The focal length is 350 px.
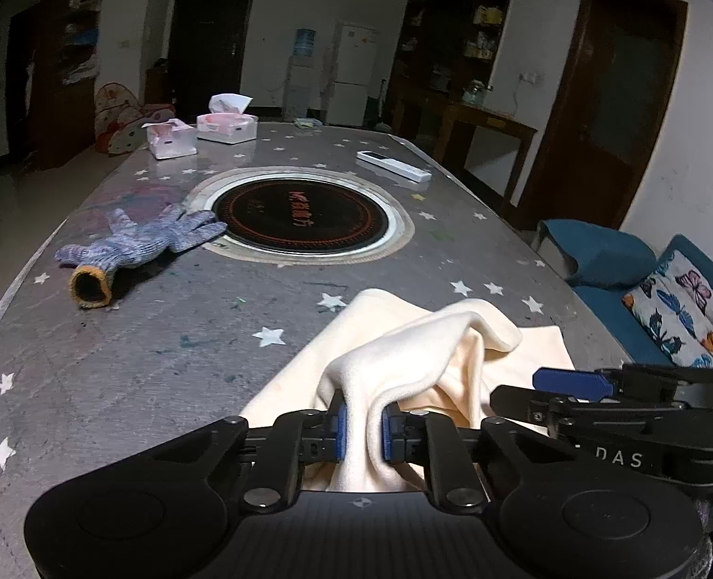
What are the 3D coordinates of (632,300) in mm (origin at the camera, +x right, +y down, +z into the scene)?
(1092, 22, 1060)

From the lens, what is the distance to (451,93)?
3.160 metres

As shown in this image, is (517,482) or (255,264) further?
(255,264)

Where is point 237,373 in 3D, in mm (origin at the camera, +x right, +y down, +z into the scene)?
(-81, 56, 223)

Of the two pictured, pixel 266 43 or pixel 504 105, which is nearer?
pixel 504 105

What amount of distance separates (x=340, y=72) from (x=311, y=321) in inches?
173.68

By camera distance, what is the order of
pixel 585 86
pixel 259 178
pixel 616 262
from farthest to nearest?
pixel 585 86 > pixel 616 262 > pixel 259 178

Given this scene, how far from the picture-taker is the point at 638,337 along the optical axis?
0.929m

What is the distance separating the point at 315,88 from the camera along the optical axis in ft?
13.282

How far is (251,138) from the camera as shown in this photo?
700 millimetres

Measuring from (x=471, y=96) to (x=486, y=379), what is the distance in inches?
112.04

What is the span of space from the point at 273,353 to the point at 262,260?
0.124 m

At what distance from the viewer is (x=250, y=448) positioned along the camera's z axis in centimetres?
8.6

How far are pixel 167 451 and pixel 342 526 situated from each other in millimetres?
49

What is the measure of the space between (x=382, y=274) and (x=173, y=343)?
0.689 feet

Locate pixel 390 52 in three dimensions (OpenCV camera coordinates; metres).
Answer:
(0.442, -3.295, 3.982)

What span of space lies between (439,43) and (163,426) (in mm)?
4400

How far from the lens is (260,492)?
59 mm

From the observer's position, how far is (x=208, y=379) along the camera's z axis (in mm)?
214

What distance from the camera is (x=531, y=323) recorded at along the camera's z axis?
33.2 cm

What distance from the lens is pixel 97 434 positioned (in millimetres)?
158

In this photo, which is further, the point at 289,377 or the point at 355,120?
the point at 355,120

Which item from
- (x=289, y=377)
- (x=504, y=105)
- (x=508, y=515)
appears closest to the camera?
(x=508, y=515)
